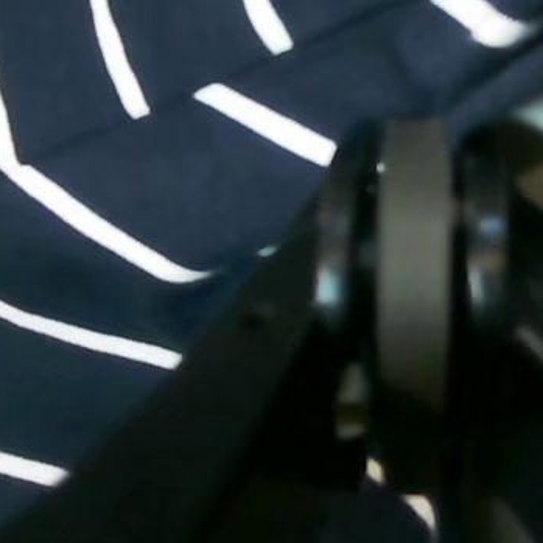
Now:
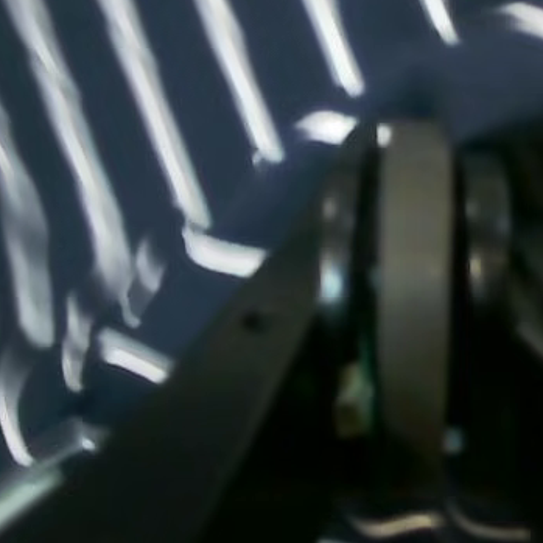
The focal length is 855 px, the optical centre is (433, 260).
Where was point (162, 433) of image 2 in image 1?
on the gripper
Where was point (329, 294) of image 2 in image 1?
on the gripper
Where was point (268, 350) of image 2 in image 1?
on the gripper
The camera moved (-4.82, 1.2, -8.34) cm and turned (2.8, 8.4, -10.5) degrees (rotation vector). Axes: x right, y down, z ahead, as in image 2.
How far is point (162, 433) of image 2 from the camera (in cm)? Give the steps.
Match in image 1: it moves with the camera, so can't triangulate
Depth by eye ≈ 7.0 cm
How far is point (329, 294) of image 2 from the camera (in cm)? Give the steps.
Match in image 1: it moves with the camera, so can't triangulate
Depth by eye ≈ 8.9 cm
